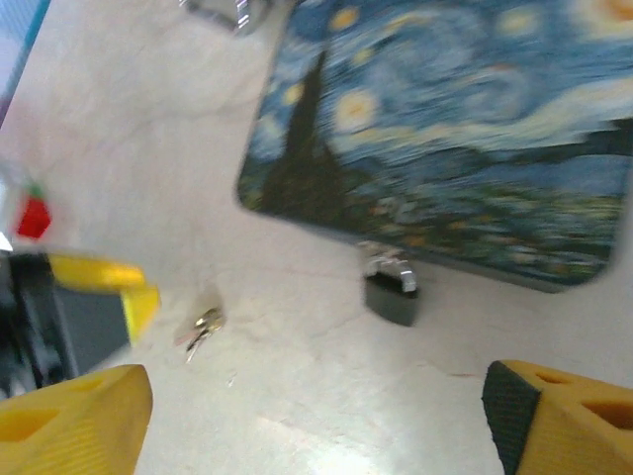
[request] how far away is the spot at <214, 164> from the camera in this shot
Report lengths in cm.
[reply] About 33.2 cm
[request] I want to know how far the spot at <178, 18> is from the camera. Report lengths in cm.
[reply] About 39.9 cm
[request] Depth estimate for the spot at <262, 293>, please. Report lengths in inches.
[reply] About 11.1 in
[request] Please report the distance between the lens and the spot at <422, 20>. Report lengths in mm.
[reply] About 181 mm
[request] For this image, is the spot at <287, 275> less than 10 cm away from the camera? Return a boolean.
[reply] False
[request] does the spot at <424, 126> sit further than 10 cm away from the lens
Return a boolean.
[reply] True
